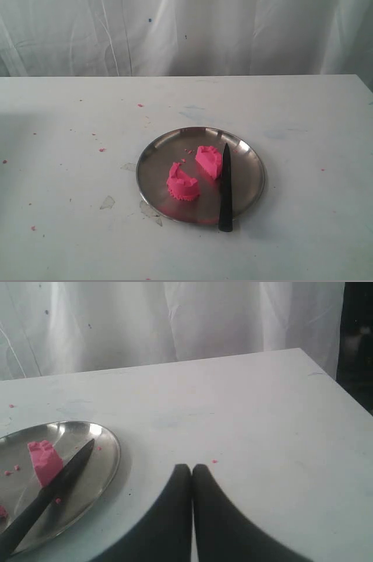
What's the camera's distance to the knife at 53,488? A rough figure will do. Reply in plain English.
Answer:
The depth is 36 cm.
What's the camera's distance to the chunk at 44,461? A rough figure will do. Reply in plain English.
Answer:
The depth is 38 cm.
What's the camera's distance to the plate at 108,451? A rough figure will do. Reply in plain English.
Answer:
The depth is 43 cm.
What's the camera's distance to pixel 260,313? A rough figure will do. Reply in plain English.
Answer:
The depth is 74 cm.
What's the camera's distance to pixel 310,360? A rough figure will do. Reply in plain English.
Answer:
The depth is 68 cm.
